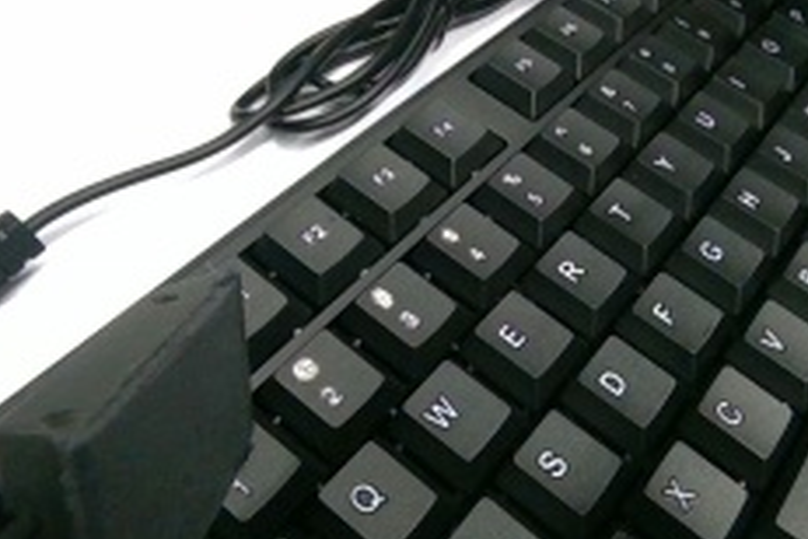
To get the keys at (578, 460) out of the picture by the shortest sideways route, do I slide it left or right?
Right.
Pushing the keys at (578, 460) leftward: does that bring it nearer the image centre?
Yes.
